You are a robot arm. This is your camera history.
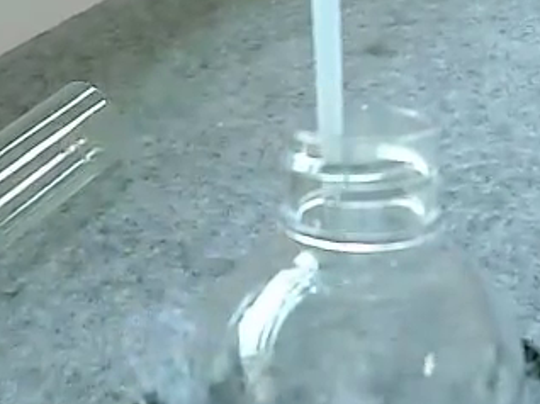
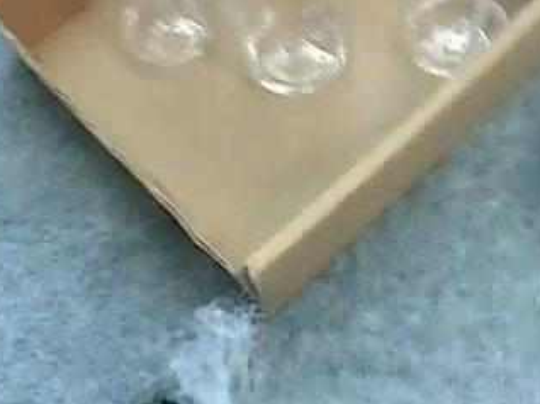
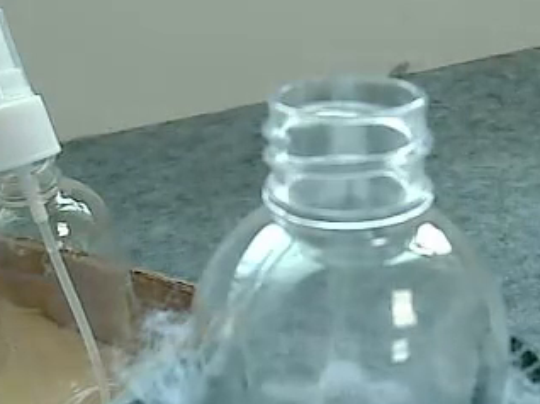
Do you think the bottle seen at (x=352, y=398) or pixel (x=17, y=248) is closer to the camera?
bottle seen at (x=352, y=398)

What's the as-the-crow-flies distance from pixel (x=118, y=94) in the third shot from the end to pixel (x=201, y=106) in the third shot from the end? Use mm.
60

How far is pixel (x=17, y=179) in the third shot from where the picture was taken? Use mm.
214

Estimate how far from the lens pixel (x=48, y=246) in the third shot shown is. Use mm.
222

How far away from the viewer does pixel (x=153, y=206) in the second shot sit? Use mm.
271

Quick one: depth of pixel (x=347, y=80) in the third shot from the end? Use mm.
405

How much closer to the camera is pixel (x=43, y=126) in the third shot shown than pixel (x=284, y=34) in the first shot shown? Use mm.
250

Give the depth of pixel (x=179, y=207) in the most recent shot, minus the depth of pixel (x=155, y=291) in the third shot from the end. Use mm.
88

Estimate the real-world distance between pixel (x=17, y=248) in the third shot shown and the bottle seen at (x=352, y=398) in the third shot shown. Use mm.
146

